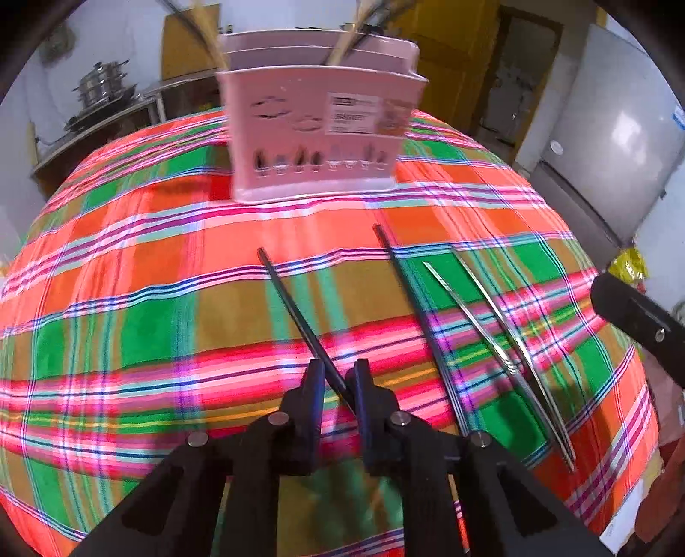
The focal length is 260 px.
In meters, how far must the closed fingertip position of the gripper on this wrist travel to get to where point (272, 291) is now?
0.06

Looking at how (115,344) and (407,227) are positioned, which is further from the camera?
(407,227)

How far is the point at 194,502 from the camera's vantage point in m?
0.04

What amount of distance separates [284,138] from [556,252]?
10.82 inches

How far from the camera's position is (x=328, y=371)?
0.13m

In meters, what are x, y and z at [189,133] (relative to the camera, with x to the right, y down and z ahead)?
(-0.202, -0.224, 0.259)

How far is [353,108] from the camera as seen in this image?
0.488ft

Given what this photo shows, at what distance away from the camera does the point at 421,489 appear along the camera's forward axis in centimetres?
5.0

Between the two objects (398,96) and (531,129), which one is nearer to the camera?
(398,96)

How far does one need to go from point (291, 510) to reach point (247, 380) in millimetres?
67

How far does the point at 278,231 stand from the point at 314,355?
0.09 m

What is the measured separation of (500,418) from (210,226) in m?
0.23

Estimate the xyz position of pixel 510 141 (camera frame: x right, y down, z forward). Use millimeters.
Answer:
(2418, -2241, 2631)

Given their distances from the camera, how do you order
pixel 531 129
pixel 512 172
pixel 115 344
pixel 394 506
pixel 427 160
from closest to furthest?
pixel 394 506, pixel 115 344, pixel 427 160, pixel 512 172, pixel 531 129

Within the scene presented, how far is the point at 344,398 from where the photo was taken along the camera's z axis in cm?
12.0

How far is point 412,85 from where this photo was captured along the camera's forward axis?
0.452 feet

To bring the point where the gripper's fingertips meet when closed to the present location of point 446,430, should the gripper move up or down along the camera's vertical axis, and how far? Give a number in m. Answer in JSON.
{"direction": "down", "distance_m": 0.032}

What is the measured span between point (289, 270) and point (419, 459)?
0.13 m

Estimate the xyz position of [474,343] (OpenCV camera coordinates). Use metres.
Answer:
(0.082, 0.027, 0.143)

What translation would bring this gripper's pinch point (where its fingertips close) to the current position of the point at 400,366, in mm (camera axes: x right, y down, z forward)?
(32, 0, 2)

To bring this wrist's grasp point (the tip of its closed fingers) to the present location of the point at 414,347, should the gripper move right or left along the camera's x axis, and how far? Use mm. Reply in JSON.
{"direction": "right", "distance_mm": 41}

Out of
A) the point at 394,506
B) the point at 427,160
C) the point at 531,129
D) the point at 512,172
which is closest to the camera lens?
the point at 394,506

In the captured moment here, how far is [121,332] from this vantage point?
0.395 feet

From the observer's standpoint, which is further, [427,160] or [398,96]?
[427,160]

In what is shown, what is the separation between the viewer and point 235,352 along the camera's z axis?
4.98 inches

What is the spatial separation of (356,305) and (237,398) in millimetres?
81

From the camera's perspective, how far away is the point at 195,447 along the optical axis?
0.198ft
